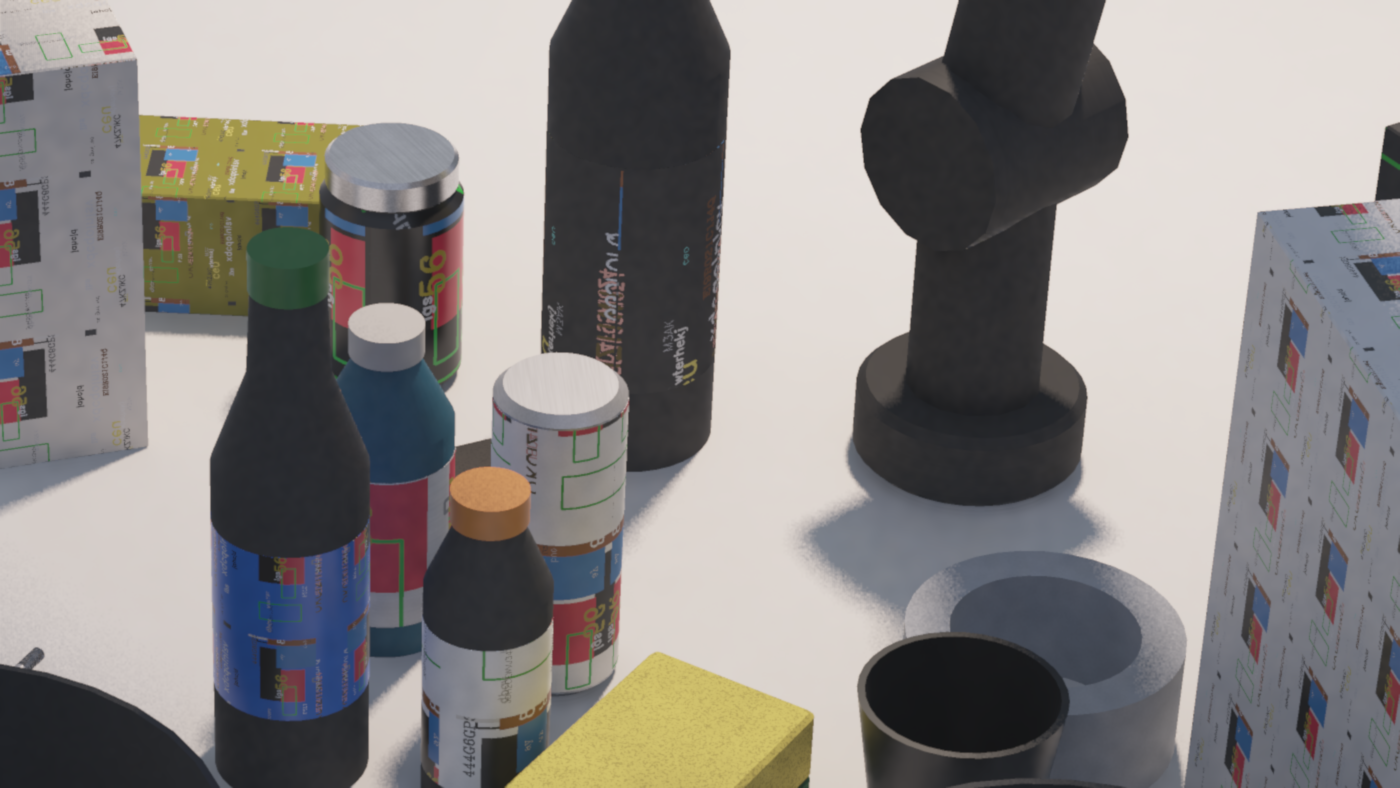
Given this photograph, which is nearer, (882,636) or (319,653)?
(319,653)

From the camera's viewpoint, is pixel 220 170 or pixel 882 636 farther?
pixel 220 170

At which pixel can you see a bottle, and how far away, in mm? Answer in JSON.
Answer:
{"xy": [290, 541], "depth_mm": 1643}

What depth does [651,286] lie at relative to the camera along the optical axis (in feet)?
6.119

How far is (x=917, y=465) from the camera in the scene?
1.895 m

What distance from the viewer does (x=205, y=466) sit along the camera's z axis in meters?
1.904

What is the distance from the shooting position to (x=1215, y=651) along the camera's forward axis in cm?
160.6

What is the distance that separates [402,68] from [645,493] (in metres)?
0.395

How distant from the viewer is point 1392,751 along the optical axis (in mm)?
1445

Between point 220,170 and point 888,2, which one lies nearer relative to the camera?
point 220,170

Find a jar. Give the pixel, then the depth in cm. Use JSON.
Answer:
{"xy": [395, 234], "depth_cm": 190.3}

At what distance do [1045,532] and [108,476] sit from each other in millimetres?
400

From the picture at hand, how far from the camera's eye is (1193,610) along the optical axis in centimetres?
184.4

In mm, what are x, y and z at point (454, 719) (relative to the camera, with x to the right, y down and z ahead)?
(-93, 123, 1676)

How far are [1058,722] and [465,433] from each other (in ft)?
1.294

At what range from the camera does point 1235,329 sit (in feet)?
6.681

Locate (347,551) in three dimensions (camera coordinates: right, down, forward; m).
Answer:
(-0.132, 0.059, 1.658)

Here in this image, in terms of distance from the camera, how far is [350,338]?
5.696 feet

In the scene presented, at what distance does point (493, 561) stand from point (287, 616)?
82mm
